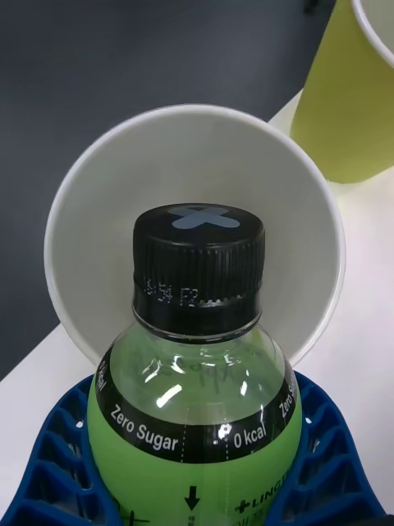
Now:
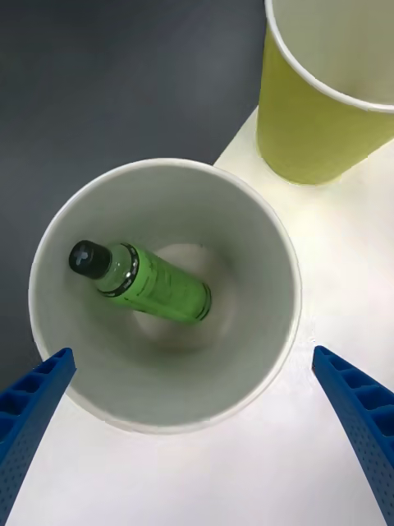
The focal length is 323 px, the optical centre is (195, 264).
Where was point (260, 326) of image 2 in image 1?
[280, 307]
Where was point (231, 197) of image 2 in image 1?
[276, 163]
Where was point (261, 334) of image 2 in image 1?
[281, 313]
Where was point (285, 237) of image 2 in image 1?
[331, 210]
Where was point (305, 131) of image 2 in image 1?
[354, 116]
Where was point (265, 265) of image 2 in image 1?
[296, 243]
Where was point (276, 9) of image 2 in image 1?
out of view
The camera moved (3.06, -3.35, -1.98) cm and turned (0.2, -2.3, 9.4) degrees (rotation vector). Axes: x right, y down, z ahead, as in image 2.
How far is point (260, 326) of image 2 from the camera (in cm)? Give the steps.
Match in image 1: (280, 307)
Lens distortion: small
With the camera's turn undone = (280, 307) rotated by (-0.2, 2.3, -9.4) degrees = (300, 293)
Shift in x = 300 - 260 = 40 px
Pixels from centre = 300 - 195 = 105 px
Depth = (focal length * move right - pixels from centre * move ahead) / shift = (323 * 3.06 - 105 * (-1.98)) / 40 = (988.38 - (-207.9)) / 40 = 1196.28 / 40 = 29.9 cm
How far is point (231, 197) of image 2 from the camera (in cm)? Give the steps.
Match in image 1: (276, 163)
Lens distortion: small
With the camera's turn undone = (276, 163) rotated by (-0.2, 2.3, -9.4) degrees = (272, 150)
Shift in y = 150 - 197 = -47 px
Pixels from centre = 150 - 264 = -114 px
Depth = (focal length * move down - pixels from centre * move ahead) / shift = (323 * (-3.35) - (-114) * (-1.98)) / (-47) = (-1082.05 - 225.72) / (-47) = -1307.77 / (-47) = 27.8 cm
